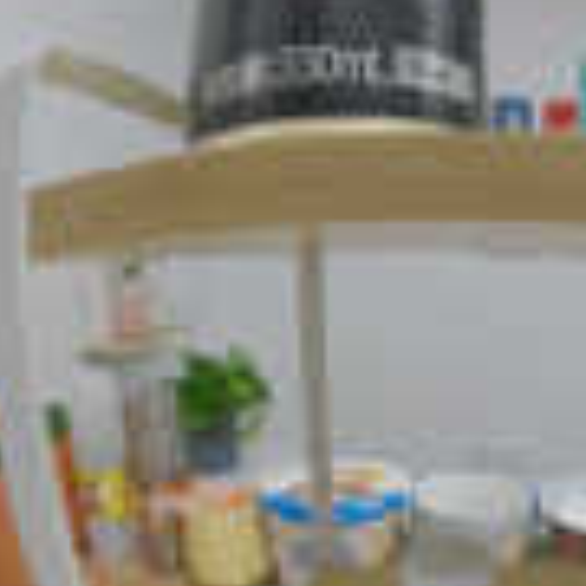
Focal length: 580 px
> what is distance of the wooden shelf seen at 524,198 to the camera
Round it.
0.06 metres
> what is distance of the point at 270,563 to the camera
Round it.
0.53 metres
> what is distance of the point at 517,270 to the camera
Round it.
1.76 metres
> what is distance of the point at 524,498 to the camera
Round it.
0.48 metres
